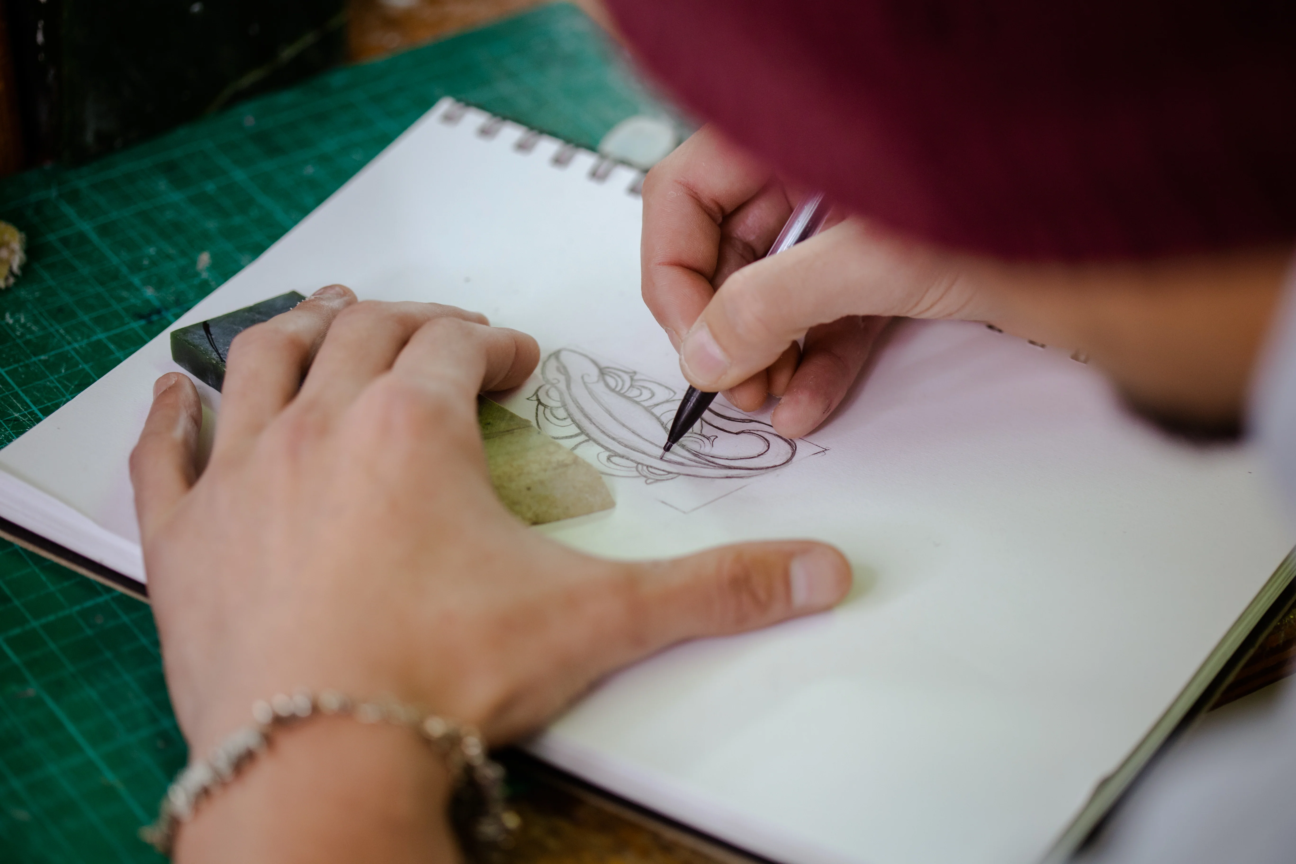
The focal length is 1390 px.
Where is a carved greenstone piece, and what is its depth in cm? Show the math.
Position in the image: (219, 336)
Endpoints: (180, 364), (296, 292)
Size in the image = √((296 - 180)² + (364 - 292)²) = 137 px
Physical size ≈ 3.4 cm
Depth = focal length · physical size / size in the image = 1390 · 3.4 / 137 = 34.5 cm
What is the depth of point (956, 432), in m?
0.346
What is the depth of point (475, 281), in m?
0.383
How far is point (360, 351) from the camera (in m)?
0.309
